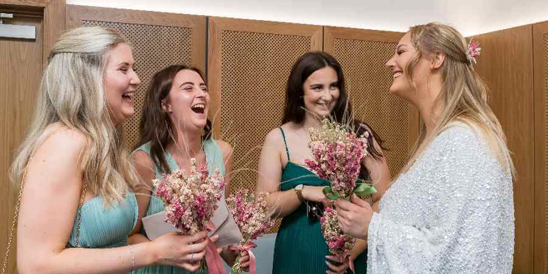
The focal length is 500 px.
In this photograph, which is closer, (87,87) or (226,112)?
(87,87)

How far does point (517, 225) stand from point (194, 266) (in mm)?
3501

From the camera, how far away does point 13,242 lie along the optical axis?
3.67m

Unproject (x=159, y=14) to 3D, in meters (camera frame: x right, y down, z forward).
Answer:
(-0.88, -0.93, 3.81)

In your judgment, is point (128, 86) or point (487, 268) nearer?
point (487, 268)

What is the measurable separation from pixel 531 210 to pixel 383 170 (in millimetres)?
2183

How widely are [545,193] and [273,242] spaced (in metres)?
2.26

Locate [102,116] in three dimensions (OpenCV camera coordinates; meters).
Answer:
(-0.61, -0.07, 1.78)

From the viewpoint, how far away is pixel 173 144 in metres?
2.44

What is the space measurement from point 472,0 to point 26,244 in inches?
184

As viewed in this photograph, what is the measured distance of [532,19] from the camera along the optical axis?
172 inches

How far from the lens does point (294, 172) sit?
268 centimetres

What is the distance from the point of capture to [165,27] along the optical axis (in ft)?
12.6

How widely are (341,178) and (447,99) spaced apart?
0.47 metres

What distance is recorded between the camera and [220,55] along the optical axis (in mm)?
3980

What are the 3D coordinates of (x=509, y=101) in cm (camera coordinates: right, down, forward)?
(206, -31, 435)

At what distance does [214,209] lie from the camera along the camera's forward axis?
1710 millimetres

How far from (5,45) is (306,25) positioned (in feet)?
7.73

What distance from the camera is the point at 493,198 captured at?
157cm

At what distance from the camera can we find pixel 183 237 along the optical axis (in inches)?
67.7

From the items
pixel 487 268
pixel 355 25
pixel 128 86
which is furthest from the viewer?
pixel 355 25

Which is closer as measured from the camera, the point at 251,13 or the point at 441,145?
the point at 441,145

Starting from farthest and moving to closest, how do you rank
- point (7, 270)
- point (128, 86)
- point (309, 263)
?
point (7, 270), point (309, 263), point (128, 86)
